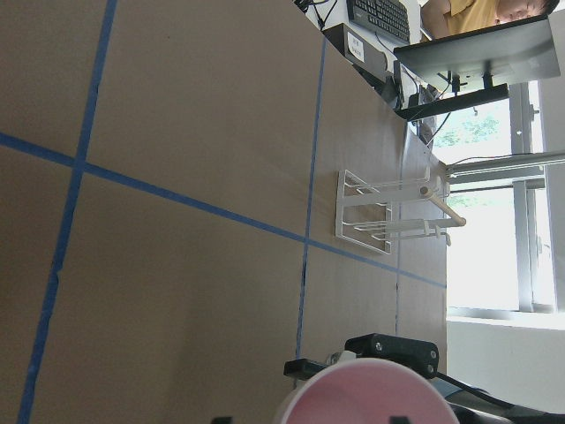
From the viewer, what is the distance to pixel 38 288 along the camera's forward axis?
357 mm

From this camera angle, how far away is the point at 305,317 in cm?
67.7

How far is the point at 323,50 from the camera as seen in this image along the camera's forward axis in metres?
0.78

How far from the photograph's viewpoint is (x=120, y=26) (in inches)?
17.25

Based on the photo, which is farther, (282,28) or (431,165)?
(431,165)

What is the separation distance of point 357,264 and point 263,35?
1.526ft

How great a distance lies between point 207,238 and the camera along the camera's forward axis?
0.52 metres

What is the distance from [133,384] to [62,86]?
0.995ft

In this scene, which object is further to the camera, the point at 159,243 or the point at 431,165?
the point at 431,165

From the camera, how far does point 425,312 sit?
1.14m

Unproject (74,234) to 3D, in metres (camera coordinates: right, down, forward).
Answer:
(-0.196, 0.019, 0.385)

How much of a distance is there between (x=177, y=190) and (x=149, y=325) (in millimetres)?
155

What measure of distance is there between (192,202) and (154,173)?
6.2 centimetres

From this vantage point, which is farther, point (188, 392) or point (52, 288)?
point (188, 392)

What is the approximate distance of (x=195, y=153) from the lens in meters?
0.51

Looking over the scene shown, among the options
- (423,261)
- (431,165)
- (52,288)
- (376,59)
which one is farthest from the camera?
(431,165)

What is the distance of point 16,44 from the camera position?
0.35 metres

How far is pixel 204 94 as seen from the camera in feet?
1.74

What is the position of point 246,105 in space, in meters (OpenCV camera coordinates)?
(-0.052, -0.158, 0.594)

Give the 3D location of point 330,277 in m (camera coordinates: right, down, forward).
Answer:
(0.087, 0.115, 0.747)

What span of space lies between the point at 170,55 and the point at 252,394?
45.3cm

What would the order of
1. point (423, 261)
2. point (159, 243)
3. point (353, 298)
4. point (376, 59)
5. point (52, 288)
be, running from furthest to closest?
point (423, 261), point (376, 59), point (353, 298), point (159, 243), point (52, 288)

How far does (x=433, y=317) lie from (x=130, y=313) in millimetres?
987
